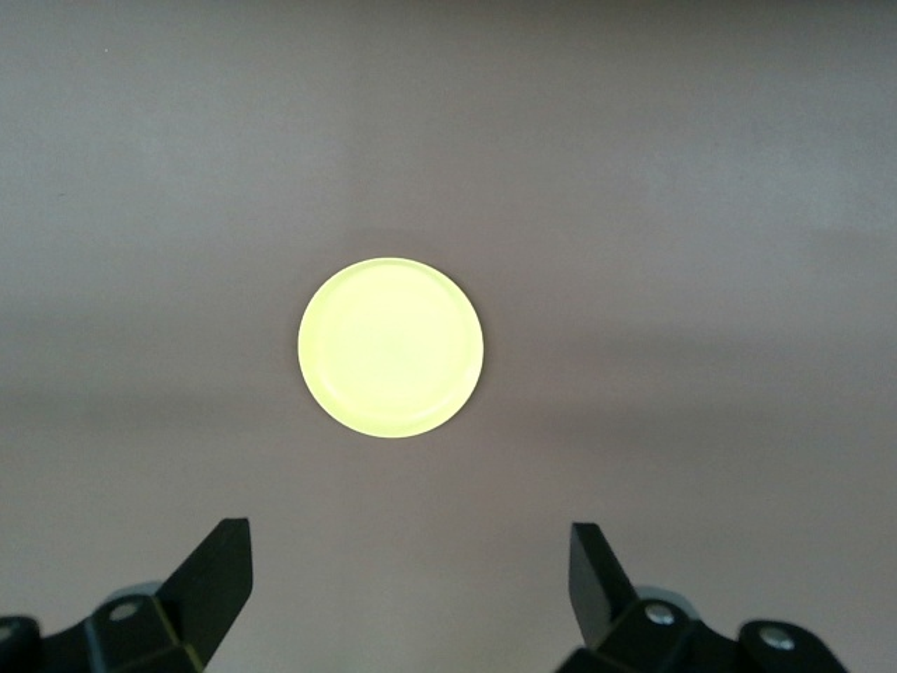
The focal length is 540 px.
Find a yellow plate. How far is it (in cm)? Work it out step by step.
Position in the image: (390, 335)
Edges: (299, 347), (482, 347)
Size in the image = 482 − 299 = 183 px
Actual size ≈ 18.6 cm
Depth = focal length × actual size / size in the image = 540 × 18.6 / 183 = 54.9 cm
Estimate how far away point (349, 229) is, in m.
0.536
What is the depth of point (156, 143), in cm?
51.8
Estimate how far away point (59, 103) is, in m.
0.510
